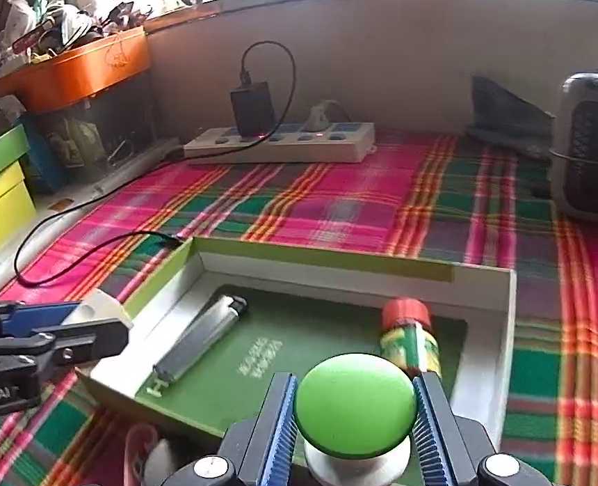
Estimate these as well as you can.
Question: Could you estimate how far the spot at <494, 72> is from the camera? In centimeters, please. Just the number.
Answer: 46.1

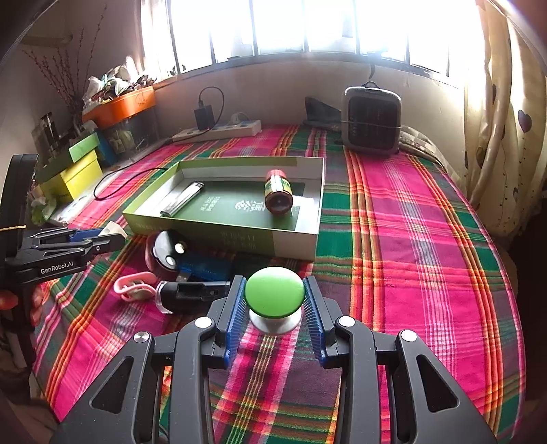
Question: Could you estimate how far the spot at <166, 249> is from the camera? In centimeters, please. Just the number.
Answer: 18.8

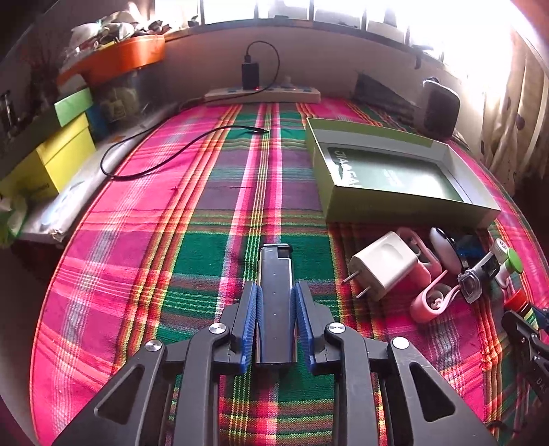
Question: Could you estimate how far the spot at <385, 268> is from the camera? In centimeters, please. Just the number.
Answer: 11.8

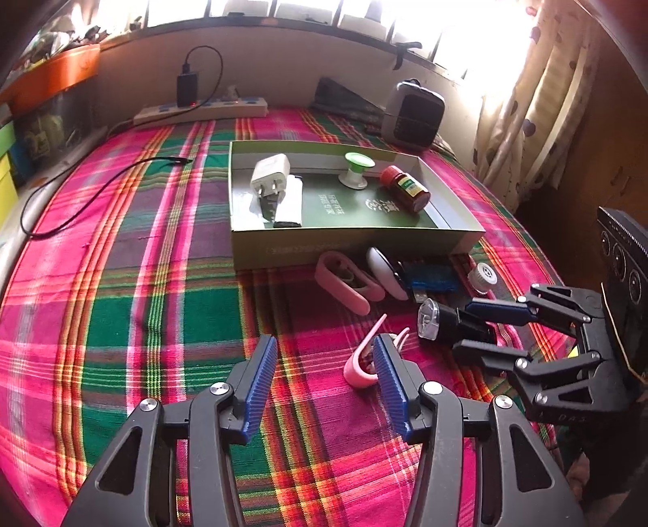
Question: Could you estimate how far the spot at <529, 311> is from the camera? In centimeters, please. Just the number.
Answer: 14.1

